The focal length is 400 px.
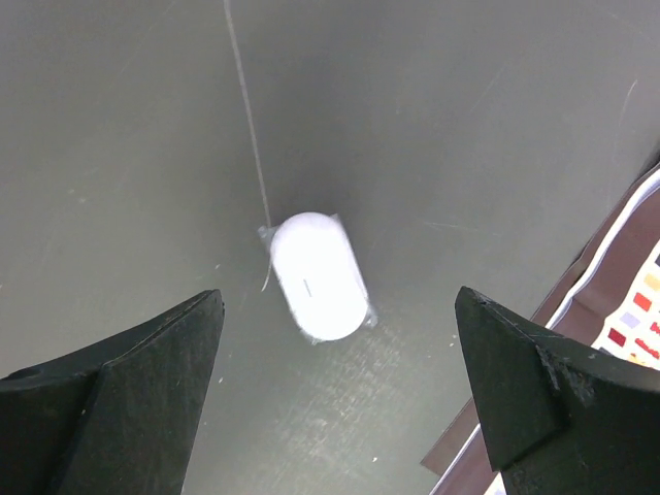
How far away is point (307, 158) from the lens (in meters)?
0.21

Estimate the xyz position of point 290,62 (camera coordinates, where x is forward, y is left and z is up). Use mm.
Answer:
(203, 23, 94)

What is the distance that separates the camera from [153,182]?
7.95 inches

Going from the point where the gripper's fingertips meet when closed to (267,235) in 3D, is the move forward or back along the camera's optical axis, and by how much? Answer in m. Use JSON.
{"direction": "forward", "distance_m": 0.064}

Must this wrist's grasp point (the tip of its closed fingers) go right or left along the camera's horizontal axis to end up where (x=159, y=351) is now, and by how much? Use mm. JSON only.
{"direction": "left", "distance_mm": 45}

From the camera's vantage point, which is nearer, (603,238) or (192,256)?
(192,256)

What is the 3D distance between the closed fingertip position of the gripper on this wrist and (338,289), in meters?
0.05

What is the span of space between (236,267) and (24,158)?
11.4cm

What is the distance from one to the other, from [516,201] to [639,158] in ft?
0.27

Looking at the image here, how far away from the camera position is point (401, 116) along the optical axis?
214 millimetres

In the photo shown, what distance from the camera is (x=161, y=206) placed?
8.04 inches

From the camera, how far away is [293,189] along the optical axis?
212mm

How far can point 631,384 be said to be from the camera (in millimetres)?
66

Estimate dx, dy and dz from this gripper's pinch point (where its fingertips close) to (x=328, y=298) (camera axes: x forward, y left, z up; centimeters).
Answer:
(4.9, 0.4, -0.6)

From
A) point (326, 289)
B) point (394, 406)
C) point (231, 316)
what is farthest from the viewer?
point (394, 406)

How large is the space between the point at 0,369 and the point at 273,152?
18.0 cm

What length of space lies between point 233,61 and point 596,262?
9.26 inches

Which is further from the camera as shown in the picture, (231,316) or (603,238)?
(603,238)

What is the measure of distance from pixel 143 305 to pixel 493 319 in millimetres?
175

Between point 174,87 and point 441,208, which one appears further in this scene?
point 441,208

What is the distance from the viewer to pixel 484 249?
0.23 m

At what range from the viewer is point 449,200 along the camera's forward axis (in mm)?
225

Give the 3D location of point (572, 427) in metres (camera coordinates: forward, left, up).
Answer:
(0.075, -0.044, -0.034)

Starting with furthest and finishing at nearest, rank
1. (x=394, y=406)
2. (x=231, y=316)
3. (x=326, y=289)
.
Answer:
(x=394, y=406) > (x=231, y=316) > (x=326, y=289)

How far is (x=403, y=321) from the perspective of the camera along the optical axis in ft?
0.76

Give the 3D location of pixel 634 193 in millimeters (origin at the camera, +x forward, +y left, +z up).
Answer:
(237, -178, 33)

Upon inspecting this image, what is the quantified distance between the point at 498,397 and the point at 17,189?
22.8cm
